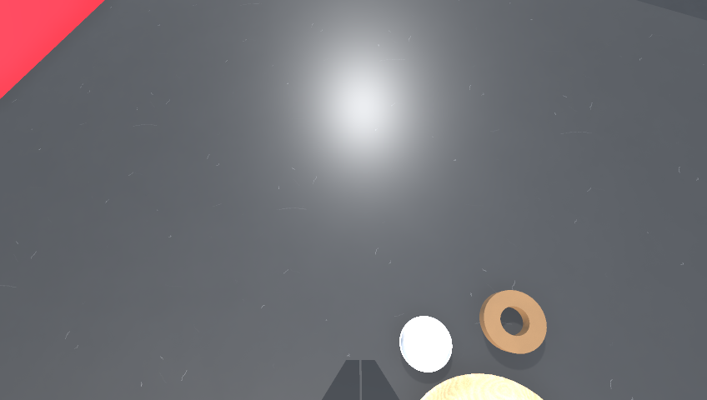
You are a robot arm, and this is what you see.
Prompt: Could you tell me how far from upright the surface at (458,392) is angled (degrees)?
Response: 51

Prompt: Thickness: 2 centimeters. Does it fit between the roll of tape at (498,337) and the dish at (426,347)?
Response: Yep.

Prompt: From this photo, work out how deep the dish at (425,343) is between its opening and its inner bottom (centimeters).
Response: 1

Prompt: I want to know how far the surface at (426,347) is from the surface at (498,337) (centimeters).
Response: 8

